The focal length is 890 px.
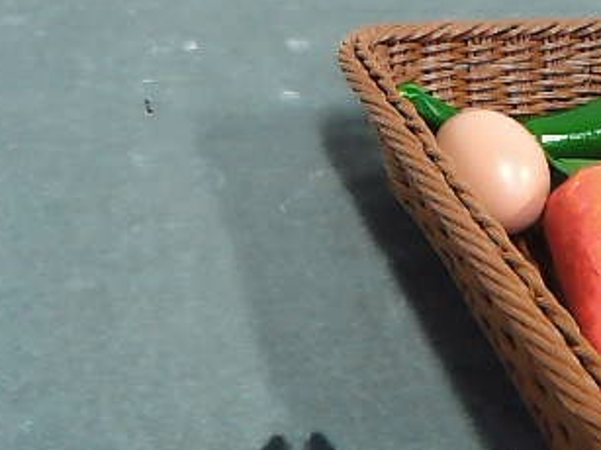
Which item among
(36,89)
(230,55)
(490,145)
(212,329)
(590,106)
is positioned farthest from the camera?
(230,55)

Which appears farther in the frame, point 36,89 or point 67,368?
point 36,89

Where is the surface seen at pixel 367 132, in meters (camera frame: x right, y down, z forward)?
(0.036, -0.050, 0.475)

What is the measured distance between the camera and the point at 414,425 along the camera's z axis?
29.6cm

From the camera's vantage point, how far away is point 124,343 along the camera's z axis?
1.055 feet

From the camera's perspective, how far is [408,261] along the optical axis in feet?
1.235

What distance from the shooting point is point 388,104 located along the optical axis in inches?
13.77

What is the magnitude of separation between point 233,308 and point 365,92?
10.2 cm

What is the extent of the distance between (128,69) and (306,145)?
13.1cm

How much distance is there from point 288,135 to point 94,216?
12.0 cm

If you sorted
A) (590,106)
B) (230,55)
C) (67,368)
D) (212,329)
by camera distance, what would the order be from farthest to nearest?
(230,55), (590,106), (212,329), (67,368)

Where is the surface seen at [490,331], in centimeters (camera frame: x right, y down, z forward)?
(6.5, 3.7, 30.3)

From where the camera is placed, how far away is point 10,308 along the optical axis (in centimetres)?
33.3

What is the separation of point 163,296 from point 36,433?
3.15 inches

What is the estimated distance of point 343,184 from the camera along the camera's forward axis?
0.426 m

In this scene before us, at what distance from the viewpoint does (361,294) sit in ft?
1.163

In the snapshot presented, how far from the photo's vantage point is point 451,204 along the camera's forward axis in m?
0.291

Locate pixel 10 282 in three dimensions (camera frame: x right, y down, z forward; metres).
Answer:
(-0.113, 0.023, 0.346)

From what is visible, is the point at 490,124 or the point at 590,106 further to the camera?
the point at 590,106

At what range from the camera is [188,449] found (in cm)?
28.1

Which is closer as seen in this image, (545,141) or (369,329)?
(369,329)

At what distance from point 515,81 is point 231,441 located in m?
0.249

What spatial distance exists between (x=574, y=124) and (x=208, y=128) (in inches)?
7.20
